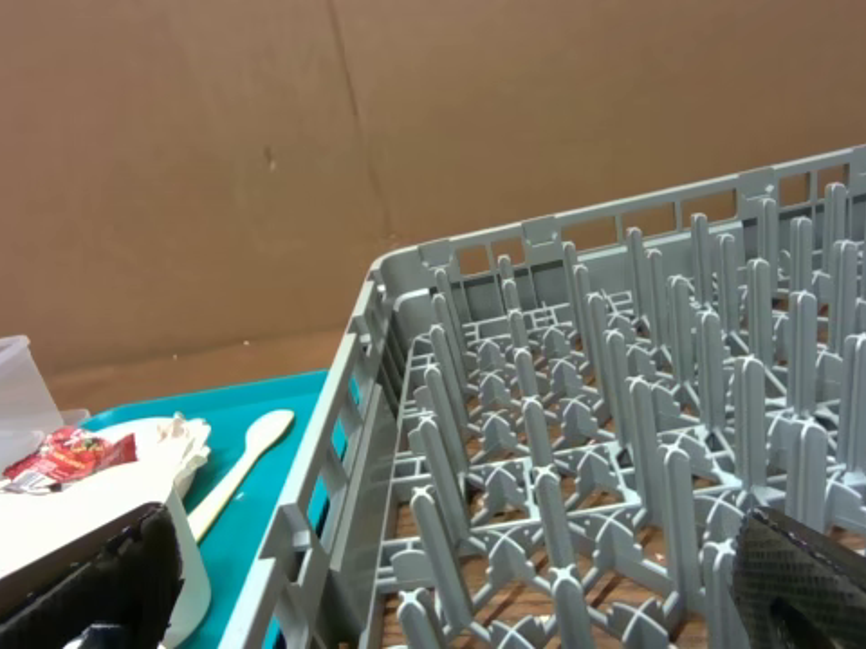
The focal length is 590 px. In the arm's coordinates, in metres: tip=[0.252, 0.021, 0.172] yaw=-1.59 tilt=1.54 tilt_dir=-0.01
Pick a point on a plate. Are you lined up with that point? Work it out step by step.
Plate: at (46, 523)
Where the gripper would land if lowered straight down: below the picture
Error right in the picture ≈ -0.328 m
Error up in the picture ≈ 0.224 m
Picture right, in the arm's axes = (cos(yaw), sin(yaw)) = (cos(-1.59), sin(-1.59)) = (-0.019, -1.000)
Picture up, in the arm's axes = (-sin(yaw), cos(yaw)) = (1.000, -0.019)
Move = error right × picture right + error up × picture up = -0.328 × (-0.019, -1.000) + 0.224 × (1.000, -0.019) = (0.230, 0.324) m
New position = tip + move = (0.252, 0.021) + (0.230, 0.324) = (0.482, 0.345) m
Length of the move = √(0.230² + 0.324²) = 0.397 m
Lined up (within 0.02 m)? 0.397 ≥ 0.02, so no
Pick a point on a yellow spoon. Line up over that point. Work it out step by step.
Yellow spoon: at (244, 458)
Where the gripper would land if lowered straight down: below the picture
Error right in the picture ≈ -0.212 m
Error up in the picture ≈ 0.285 m
Picture right, in the arm's axes = (cos(yaw), sin(yaw)) = (cos(-1.59), sin(-1.59)) = (-0.019, -1.000)
Picture up, in the arm's axes = (-sin(yaw), cos(yaw)) = (1.000, -0.019)
Move = error right × picture right + error up × picture up = -0.212 × (-0.019, -1.000) + 0.285 × (1.000, -0.019) = (0.289, 0.207) m
New position = tip + move = (0.252, 0.021) + (0.289, 0.207) = (0.541, 0.228) m
Length of the move = √(0.289² + 0.207²) = 0.355 m
Already lined up (within 0.02 m)? 0.355 ≥ 0.02, so no
